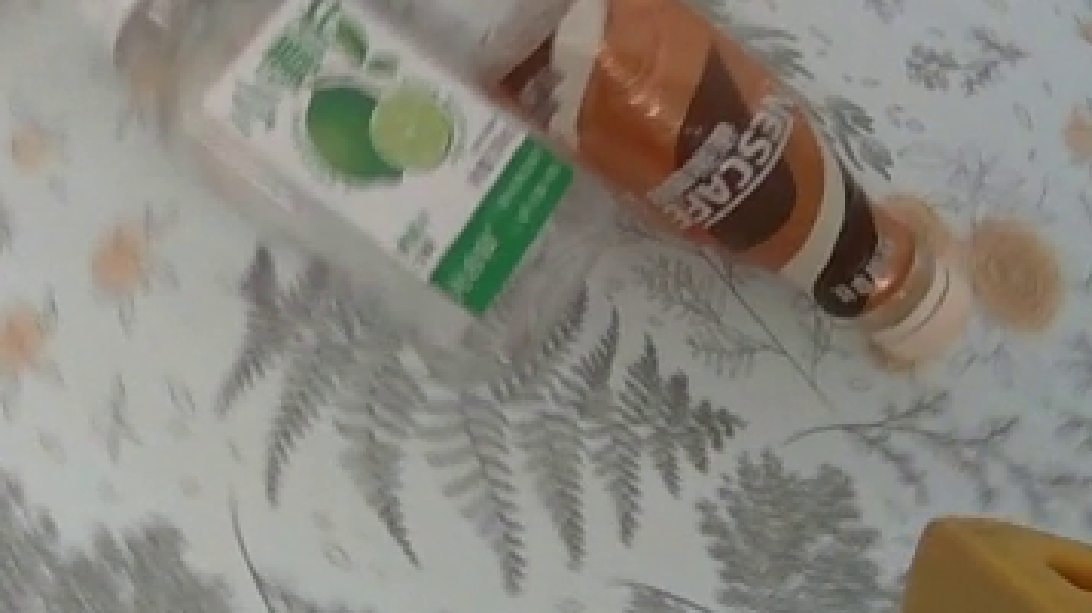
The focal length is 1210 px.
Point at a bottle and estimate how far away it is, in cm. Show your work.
Location: (364, 147)
Edge pixels: (260, 221), (412, 42)
Size in the image = √((412 − 260)² + (221 − 42)²) = 235 px
True size ≈ 6.7 cm
Depth = focal length × true size / size in the image = 1210 × 6.7 / 235 = 34.5 cm
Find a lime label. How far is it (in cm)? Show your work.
Location: (330, 99)
Edge pixels: (250, 41), (529, 249)
Size in the image = √((529 − 250)² + (249 − 41)²) = 348 px
True size ≈ 9.3 cm
Depth = focal length × true size / size in the image = 1210 × 9.3 / 348 = 32.3 cm
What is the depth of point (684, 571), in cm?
34.8
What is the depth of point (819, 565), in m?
0.36
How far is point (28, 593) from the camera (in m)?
0.30
